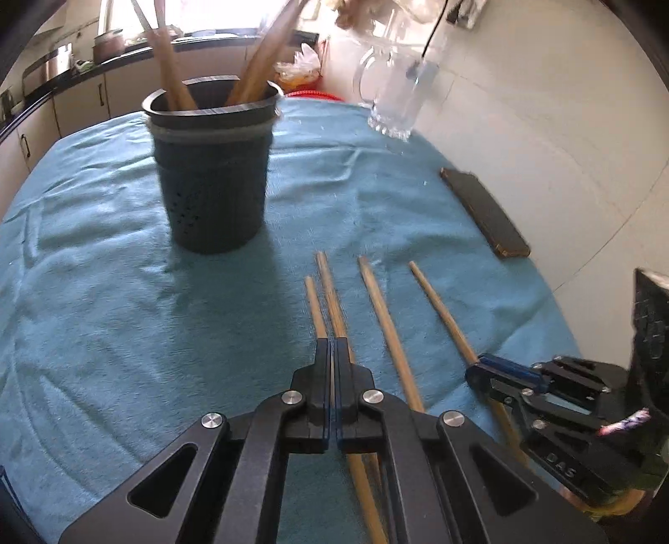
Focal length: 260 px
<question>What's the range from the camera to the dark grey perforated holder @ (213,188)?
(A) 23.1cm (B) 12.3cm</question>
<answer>B</answer>
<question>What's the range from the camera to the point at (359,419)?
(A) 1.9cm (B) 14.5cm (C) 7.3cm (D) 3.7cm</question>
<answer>C</answer>
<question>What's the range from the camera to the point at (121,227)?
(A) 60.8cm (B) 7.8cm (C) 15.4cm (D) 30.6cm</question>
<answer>C</answer>
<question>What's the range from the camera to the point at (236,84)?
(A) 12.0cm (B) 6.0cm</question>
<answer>A</answer>
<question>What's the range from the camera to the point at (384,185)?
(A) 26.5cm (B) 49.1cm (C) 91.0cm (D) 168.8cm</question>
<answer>A</answer>
